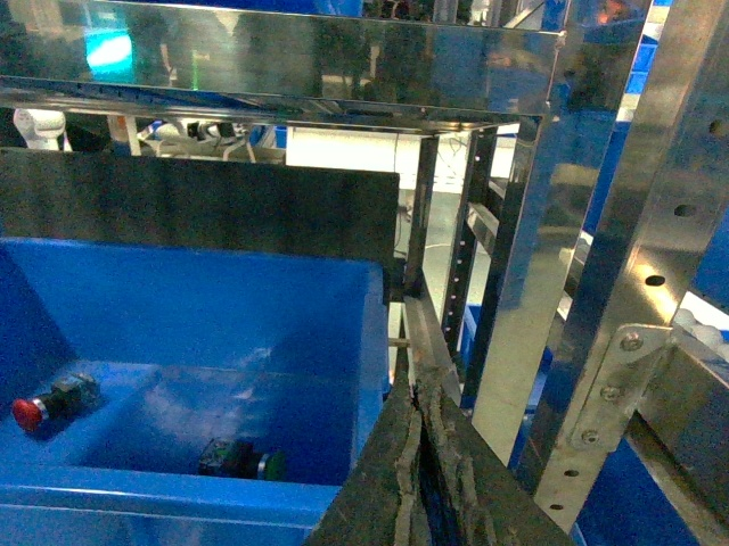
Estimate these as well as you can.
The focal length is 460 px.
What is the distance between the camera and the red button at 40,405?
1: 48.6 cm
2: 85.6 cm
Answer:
1: 48.6 cm
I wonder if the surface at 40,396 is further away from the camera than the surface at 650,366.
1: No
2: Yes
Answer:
2: Yes
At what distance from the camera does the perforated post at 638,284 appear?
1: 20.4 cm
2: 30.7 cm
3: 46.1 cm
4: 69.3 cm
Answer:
2: 30.7 cm
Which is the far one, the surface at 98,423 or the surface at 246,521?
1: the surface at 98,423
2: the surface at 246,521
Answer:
1: the surface at 98,423
